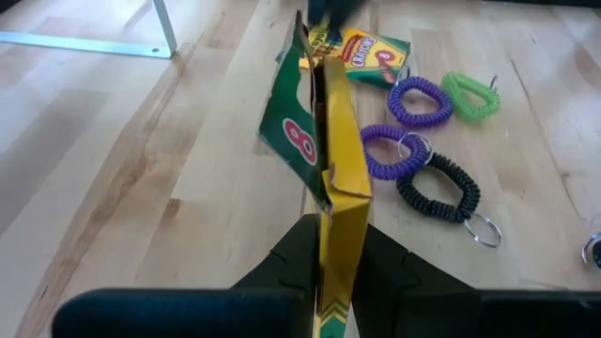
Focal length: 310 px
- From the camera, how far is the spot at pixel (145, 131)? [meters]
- 0.230 meters
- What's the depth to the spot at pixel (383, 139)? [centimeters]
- 22.8 centimeters
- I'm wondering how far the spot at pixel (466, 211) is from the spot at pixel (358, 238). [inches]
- 5.8 inches
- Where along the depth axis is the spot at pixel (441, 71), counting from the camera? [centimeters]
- 28.2 centimeters
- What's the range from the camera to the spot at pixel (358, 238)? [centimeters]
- 6.8 centimeters
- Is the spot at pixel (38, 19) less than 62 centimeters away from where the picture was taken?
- yes
